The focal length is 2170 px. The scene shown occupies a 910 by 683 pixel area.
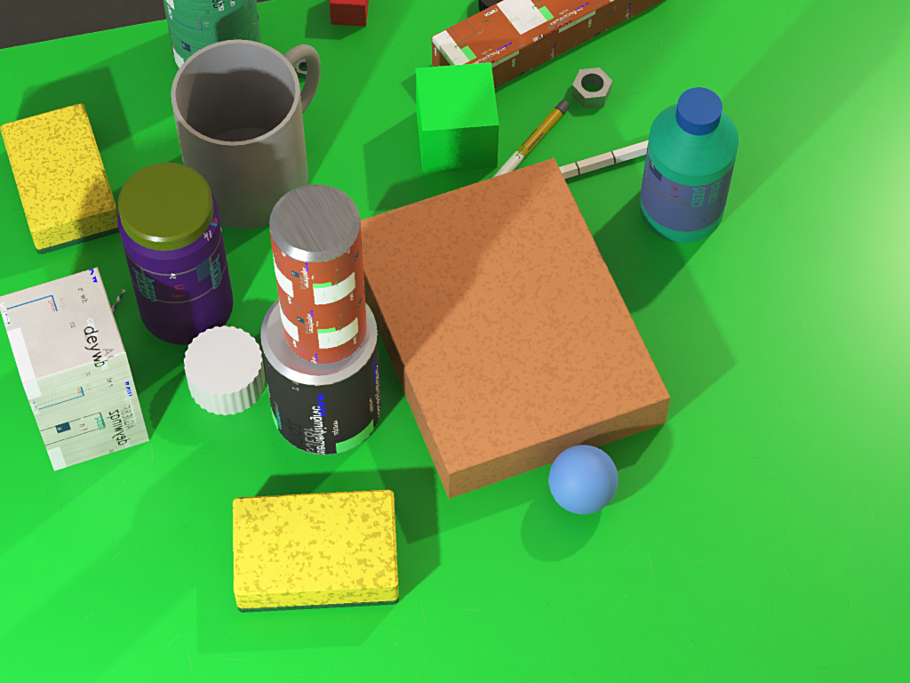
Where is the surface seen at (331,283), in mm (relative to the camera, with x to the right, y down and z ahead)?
(-72, -34, 1277)

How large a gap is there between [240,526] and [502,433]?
181 mm

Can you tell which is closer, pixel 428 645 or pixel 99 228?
pixel 428 645

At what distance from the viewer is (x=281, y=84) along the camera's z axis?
59.58 inches

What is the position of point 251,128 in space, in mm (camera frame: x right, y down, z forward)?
(-148, -155, 1579)

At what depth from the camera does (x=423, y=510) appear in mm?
1439

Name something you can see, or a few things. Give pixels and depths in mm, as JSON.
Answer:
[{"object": "pen", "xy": [534, 138], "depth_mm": 1572}, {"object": "can", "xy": [319, 273], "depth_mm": 1264}]

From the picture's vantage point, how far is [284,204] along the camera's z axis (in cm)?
126.5

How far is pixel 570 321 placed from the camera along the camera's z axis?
1463 mm

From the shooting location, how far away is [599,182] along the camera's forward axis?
1.564 m

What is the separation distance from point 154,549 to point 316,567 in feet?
0.385

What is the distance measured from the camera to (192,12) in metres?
1.523

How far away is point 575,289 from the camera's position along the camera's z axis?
147.5cm

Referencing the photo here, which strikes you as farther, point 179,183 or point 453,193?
point 453,193

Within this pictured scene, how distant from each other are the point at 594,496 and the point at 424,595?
127 millimetres

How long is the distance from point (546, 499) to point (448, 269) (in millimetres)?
171

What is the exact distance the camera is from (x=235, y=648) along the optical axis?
1.392 metres

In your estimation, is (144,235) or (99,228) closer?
(144,235)
